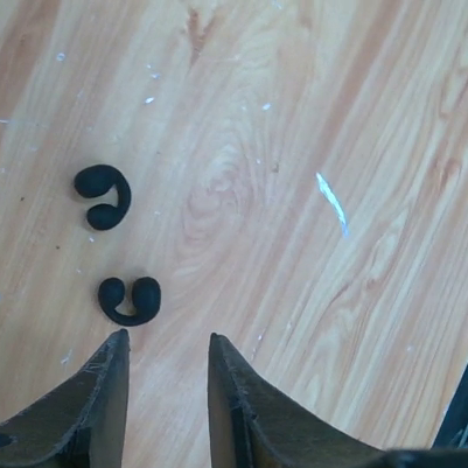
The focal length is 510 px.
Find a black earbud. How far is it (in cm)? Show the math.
Position in the image: (97, 177)
Opposite edges: (94, 166), (116, 224)
Span in the image = √((116 - 94)² + (224 - 166)²) = 62 px
Real span ≈ 2.6 cm
Depth = focal length · real span / span in the image = 510 · 2.6 / 62 = 21.4 cm
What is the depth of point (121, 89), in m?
0.22
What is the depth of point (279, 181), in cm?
23.6
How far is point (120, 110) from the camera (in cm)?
21.6
